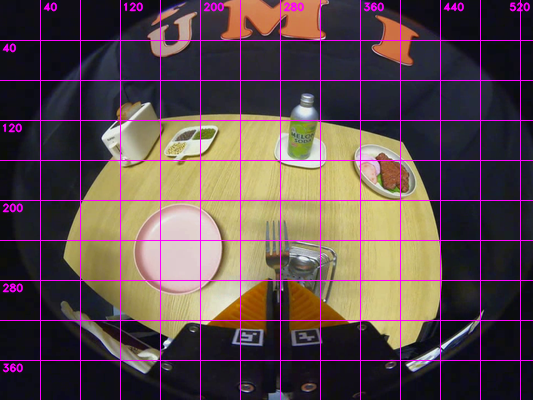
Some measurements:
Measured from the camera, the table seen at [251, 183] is 42.6cm away.
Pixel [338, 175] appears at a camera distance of 43.0cm.
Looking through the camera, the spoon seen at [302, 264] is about 29.2cm away.
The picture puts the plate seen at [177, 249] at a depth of 32.7cm.
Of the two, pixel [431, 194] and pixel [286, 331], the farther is pixel [431, 194].
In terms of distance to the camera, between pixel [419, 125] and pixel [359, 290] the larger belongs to pixel [419, 125].
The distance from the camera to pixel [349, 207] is 37.5cm.
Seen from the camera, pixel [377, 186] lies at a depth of 40.3cm.
